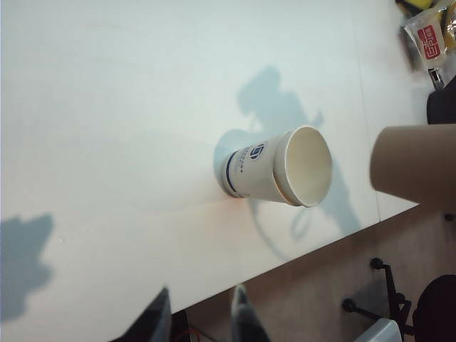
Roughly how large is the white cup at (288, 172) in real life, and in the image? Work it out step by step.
True span ≈ 10.9 cm
Endpoints: (231, 194), (330, 157)
Span in pixels = √((330 − 231)² + (194 − 157)²) = 106 px
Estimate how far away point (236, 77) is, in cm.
38.2
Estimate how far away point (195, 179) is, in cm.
33.3
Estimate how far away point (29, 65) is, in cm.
24.3
